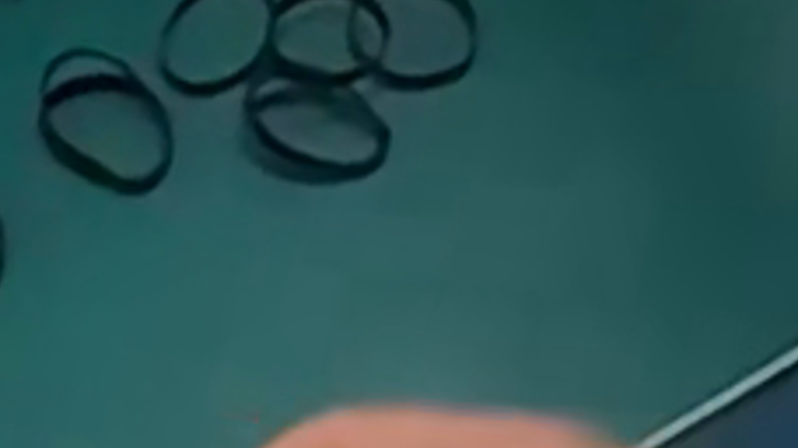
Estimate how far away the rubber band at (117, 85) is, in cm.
40.3
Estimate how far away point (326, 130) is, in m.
0.400
